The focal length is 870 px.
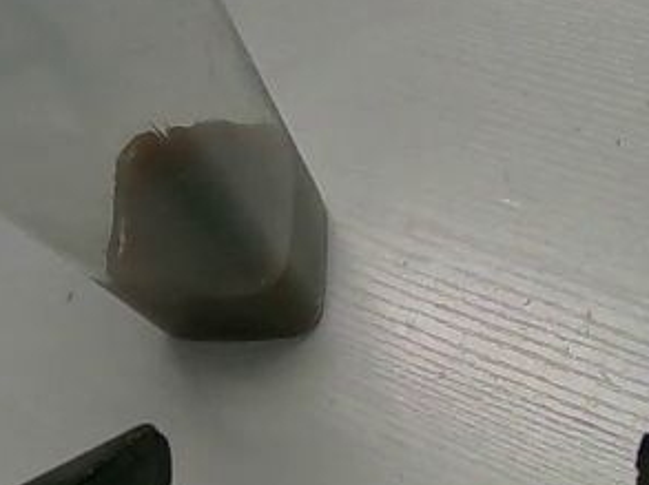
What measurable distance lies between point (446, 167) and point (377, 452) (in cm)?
9.6

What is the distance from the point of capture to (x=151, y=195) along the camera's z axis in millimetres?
188

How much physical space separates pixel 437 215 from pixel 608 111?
0.217ft

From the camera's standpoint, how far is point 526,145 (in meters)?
0.284

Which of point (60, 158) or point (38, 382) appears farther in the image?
point (38, 382)

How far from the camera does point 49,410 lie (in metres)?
0.283

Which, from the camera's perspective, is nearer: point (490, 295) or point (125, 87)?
point (125, 87)

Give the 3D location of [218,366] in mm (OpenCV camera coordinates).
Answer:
(-33, 39, 277)

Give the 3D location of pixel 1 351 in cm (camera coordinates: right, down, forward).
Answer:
(-10.4, 3.6, 29.4)

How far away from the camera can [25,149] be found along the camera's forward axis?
16.6 cm

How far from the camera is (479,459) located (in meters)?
0.248

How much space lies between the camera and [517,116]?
28.8cm

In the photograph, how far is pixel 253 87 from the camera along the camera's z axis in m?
0.217

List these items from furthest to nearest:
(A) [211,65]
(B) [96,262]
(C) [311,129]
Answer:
(C) [311,129] > (B) [96,262] > (A) [211,65]

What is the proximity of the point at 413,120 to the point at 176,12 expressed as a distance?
5.40 inches

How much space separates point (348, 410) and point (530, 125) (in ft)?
0.364

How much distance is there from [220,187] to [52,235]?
0.128 ft

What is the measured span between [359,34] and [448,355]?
0.120 metres

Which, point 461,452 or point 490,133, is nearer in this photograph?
point 461,452

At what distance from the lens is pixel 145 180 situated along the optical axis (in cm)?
18.3

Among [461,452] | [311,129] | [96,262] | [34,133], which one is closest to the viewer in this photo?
[34,133]

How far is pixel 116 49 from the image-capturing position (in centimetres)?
15.7

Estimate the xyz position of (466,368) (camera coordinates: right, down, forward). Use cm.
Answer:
(4.3, 3.8, 26.0)
